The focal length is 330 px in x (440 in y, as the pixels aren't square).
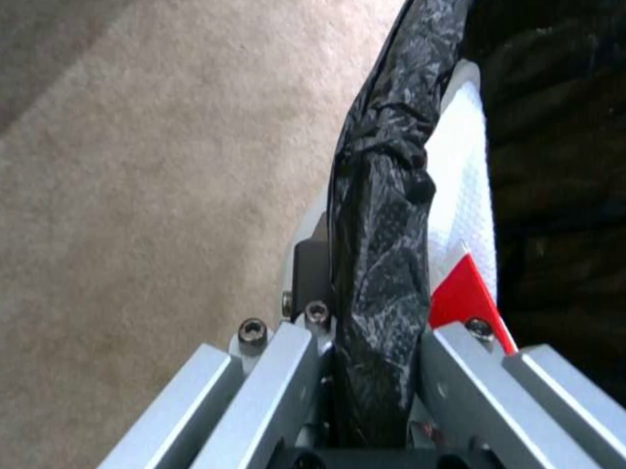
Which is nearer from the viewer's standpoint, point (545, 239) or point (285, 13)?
point (545, 239)

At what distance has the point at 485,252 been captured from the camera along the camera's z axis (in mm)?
159

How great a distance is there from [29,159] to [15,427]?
0.799 feet

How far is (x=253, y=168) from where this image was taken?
564 millimetres

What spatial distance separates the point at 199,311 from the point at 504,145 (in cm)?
38.3

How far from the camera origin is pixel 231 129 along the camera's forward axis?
56.9cm

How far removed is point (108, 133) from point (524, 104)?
50.8 centimetres

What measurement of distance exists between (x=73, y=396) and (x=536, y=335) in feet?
1.453

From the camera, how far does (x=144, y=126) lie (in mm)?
500

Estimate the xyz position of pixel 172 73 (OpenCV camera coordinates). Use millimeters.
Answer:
(-240, -207, 556)

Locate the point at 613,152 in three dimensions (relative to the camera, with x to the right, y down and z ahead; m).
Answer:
(0.164, -0.034, 0.179)

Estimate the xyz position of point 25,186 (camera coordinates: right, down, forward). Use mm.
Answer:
(-358, -45, 401)

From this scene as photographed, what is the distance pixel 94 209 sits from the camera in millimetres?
428

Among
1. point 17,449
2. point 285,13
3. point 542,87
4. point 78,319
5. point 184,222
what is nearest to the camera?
point 542,87

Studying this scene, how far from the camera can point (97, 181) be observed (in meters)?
0.441

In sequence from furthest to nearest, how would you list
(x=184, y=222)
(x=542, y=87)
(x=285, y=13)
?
1. (x=285, y=13)
2. (x=184, y=222)
3. (x=542, y=87)

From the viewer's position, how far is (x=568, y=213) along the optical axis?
19.9 centimetres

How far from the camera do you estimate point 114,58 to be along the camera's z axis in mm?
515

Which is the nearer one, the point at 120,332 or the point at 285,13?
the point at 120,332

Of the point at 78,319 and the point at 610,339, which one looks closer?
the point at 610,339

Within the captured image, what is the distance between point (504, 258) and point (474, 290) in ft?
0.322

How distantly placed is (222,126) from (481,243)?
49.1 centimetres

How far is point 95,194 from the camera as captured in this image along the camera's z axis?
43.4 cm
